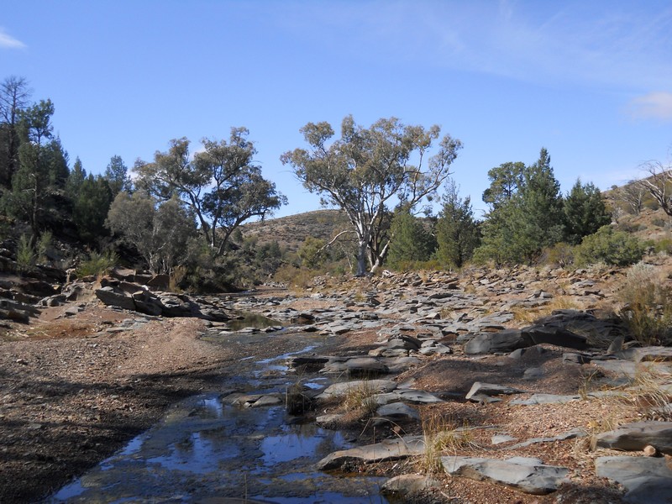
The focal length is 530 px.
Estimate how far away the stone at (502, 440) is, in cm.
425.4
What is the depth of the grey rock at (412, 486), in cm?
364.6
